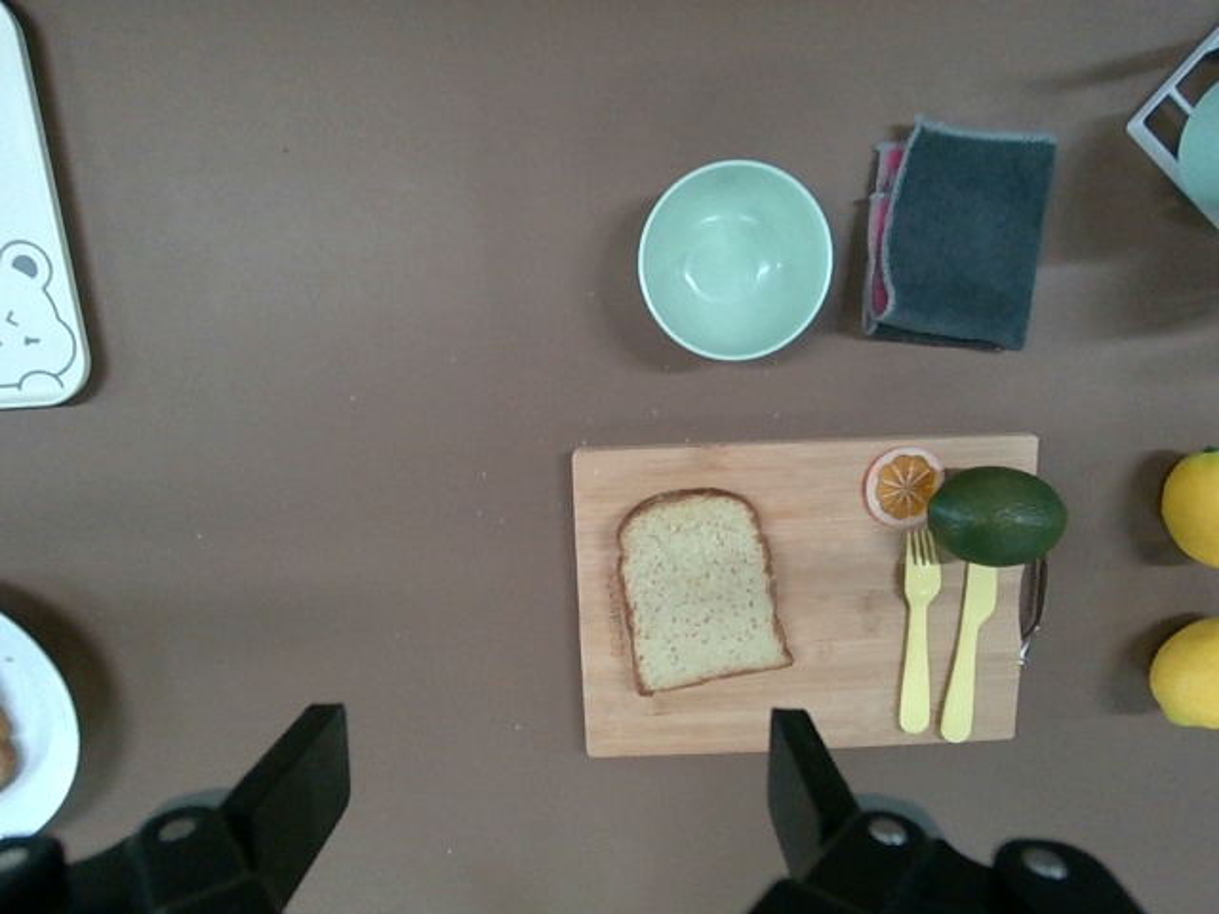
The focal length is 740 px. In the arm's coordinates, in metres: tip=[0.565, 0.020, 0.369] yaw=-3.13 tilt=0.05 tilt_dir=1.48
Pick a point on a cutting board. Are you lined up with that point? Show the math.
Cutting board: at (835, 556)
Spot straight below the gripper: (596, 461)
Error right in the picture ≈ 0.171 m
Error up in the picture ≈ -0.072 m
Picture right, in the arm's axes = (cos(yaw), sin(yaw)) = (cos(-3.13), sin(-3.13)) = (-1.000, -0.012)
Picture up, in the arm's axes = (-sin(yaw), cos(yaw)) = (0.012, -1.000)
Move = error right * picture right + error up * picture up = 0.171 * (-1.000, -0.012) + (-0.072) * (0.012, -1.000) = (-0.172, 0.070) m
New position = tip + move = (0.565, 0.020) + (-0.172, 0.070) = (0.393, 0.090) m
Distance to move = sqrt((-0.172)^2 + 0.070^2) = 0.186 m
Lined up (within 0.02 m)? 0.186 >= 0.02, so no
